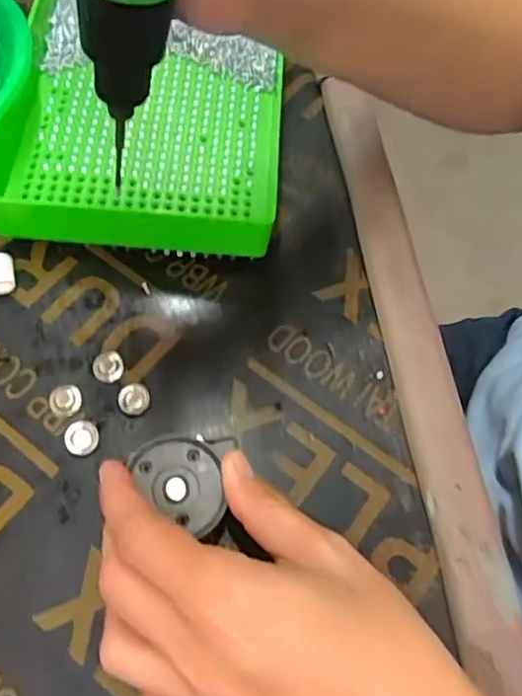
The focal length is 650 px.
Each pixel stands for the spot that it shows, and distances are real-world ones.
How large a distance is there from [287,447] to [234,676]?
116mm

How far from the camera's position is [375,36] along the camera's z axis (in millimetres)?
260

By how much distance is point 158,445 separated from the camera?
0.896ft

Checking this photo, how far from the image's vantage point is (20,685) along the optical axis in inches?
10.14

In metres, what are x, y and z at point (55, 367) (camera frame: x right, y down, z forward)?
(-0.099, 0.009, 0.314)

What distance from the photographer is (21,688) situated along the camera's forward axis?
25.7cm

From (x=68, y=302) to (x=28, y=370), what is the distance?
0.131 ft

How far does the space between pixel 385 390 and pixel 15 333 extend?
18.4 centimetres

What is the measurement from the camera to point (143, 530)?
0.743ft

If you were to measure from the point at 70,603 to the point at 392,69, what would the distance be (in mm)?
267

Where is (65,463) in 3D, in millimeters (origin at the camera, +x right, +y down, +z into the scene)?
(-88, 52, 294)

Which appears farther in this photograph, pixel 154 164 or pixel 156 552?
pixel 154 164

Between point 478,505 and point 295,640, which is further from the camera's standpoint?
point 478,505

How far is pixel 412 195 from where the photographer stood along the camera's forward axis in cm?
148.0

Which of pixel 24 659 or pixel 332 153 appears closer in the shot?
pixel 24 659

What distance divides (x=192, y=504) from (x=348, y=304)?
0.443 ft

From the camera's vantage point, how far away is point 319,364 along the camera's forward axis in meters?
0.324

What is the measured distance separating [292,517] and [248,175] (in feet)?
0.639

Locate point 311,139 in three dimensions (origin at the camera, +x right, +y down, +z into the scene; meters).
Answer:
(0.030, -0.125, 0.387)

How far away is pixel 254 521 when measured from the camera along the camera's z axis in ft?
0.826

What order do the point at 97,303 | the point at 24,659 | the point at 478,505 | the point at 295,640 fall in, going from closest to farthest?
the point at 295,640
the point at 24,659
the point at 478,505
the point at 97,303

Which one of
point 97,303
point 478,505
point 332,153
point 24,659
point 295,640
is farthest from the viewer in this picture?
point 332,153

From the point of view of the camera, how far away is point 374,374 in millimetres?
324
